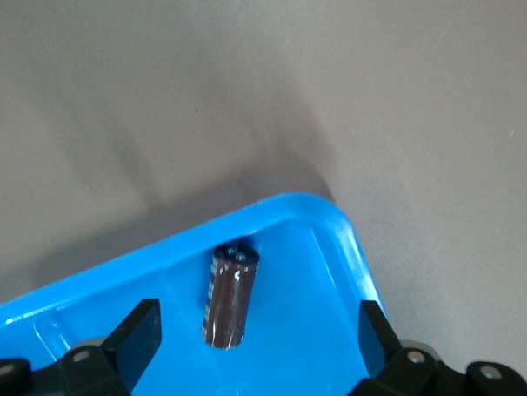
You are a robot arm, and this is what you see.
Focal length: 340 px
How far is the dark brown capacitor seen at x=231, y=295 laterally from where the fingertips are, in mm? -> left: 20 mm
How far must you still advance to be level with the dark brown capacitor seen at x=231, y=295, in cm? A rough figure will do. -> 4 cm
